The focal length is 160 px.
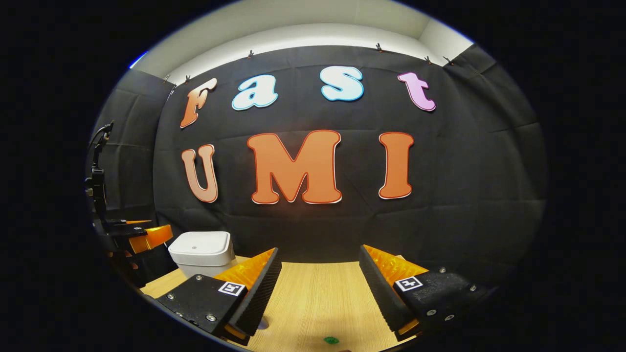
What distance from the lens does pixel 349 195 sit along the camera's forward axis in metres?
0.59

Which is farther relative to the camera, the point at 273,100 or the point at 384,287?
the point at 273,100

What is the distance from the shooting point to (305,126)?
0.57m

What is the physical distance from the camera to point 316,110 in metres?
0.57

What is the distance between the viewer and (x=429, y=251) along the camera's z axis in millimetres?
611

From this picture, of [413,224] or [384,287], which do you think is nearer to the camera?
[384,287]

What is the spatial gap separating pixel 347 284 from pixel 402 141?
696 mm

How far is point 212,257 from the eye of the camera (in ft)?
1.05

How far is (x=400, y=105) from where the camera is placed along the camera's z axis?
0.57 meters

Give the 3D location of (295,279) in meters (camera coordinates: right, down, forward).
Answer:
(-0.070, 0.444, 0.501)

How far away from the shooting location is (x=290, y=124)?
57.0 centimetres

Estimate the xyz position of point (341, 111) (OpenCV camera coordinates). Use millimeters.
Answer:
(114, -317, 570)

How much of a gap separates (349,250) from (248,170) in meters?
0.57

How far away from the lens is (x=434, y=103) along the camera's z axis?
0.57 metres

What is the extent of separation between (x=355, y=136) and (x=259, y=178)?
417 millimetres

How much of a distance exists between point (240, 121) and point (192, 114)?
1.131ft

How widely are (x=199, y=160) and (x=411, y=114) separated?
101.3cm

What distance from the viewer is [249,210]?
0.60 meters

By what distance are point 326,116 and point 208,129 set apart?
543 millimetres

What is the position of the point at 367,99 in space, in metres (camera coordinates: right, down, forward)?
(0.236, -0.403, 0.568)
